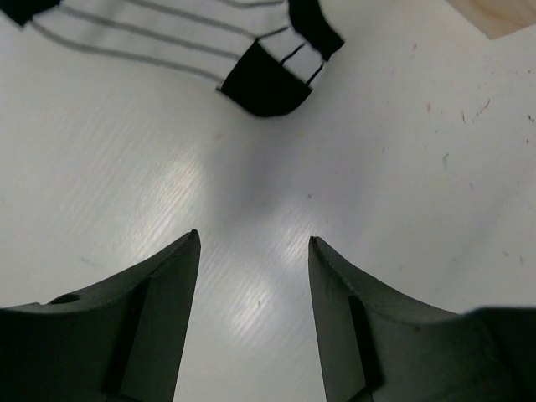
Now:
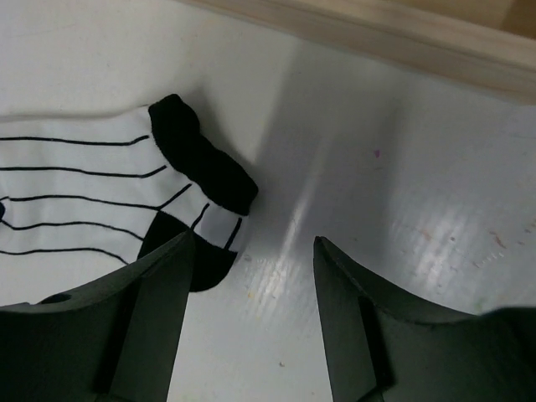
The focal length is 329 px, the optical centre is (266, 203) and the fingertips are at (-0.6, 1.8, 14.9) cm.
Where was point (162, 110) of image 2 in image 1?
out of view
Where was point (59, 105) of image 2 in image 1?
out of view
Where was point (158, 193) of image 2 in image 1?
[263, 24]
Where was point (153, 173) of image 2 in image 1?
[268, 4]
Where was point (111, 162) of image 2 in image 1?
out of view
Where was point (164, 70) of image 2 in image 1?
out of view
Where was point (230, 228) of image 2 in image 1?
[314, 68]
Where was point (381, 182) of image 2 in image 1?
[412, 66]
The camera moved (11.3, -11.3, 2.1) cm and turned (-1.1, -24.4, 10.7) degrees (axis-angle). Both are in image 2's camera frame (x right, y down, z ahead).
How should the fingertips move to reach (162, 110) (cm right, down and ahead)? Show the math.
Match in image 1: out of view, so can't triangulate
Depth: about 14.7 cm
Right of the camera = (x - centre x) * depth / focal length = (162 - 266) * 14.7 / 329 = -4.6 cm
Down from the camera = (y - centre y) * depth / focal length = (110 - 203) * 14.7 / 329 = -4.2 cm
Offset = (right, down, depth) - fingertips = (-4.6, -4.2, 14.7) - (-0.6, 1.8, 14.9) = (-4.0, -6.0, -0.2) cm
Would closing now pinch that exact spot? no
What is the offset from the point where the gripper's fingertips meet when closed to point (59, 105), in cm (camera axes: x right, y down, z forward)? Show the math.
Match in image 1: out of view, so can't triangulate
Depth: about 18.4 cm
Right of the camera = (x - centre x) * depth / focal length = (59 - 266) * 18.4 / 329 = -11.6 cm
Down from the camera = (y - centre y) * depth / focal length = (105 - 203) * 18.4 / 329 = -5.5 cm
Offset = (right, down, depth) - fingertips = (-11.6, -5.5, 18.4) - (-0.6, 1.8, 14.9) = (-11.0, -7.3, 3.5) cm
Would closing now pinch that exact spot? no
